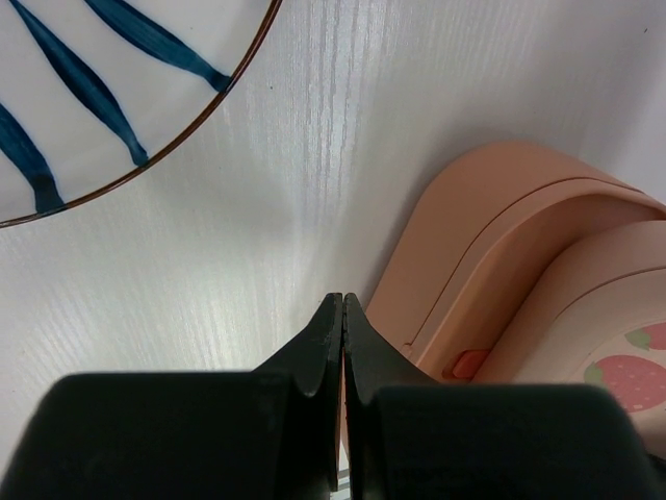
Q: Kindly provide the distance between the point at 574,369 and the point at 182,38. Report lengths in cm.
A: About 15.5cm.
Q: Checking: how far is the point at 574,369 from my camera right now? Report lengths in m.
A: 0.132m.
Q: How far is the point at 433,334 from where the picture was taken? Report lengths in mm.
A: It's about 149mm away.
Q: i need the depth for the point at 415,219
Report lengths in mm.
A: Roughly 174mm from the viewpoint.
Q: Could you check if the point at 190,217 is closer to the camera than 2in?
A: no
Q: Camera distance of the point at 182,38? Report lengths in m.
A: 0.108m or so.
